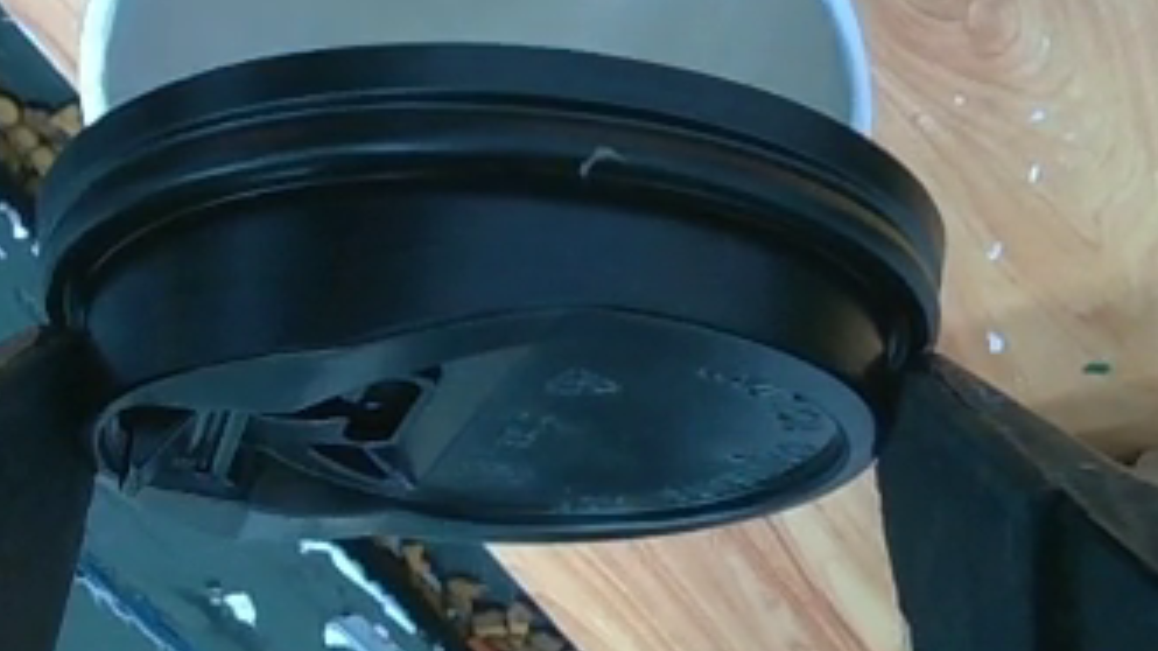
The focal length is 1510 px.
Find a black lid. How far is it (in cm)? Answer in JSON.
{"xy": [498, 292], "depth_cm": 11.8}
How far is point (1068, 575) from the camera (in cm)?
8.9
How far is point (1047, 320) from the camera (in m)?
0.329
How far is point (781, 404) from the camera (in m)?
0.134
